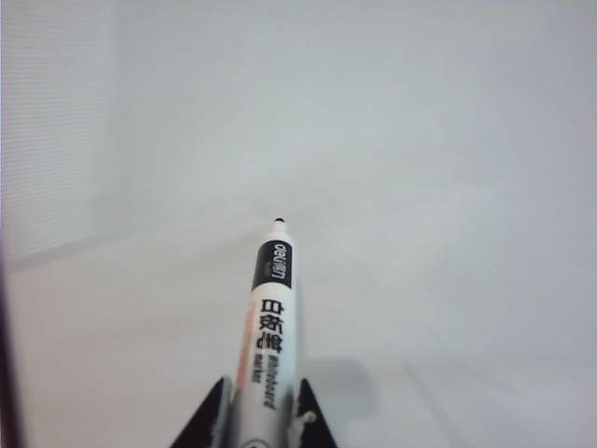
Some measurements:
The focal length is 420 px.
Operator: Depth of the spot at [2, 323] from the viewer?
Robot: 19.3 inches.
Operator: distance camera the white marker pen seen at [266, 327]
Robot: 4.6 inches.
Operator: What's the depth of the spot at [83, 356] in this frame?
Robot: 16.5 inches.
Operator: What distance is the spot at [258, 348] from the camera at?
Robot: 4.3 inches.
Operator: Camera-to-spot at [284, 385] range?
Robot: 3.9 inches.
Operator: Give me the depth of the spot at [5, 418].
Robot: 18.2 inches.
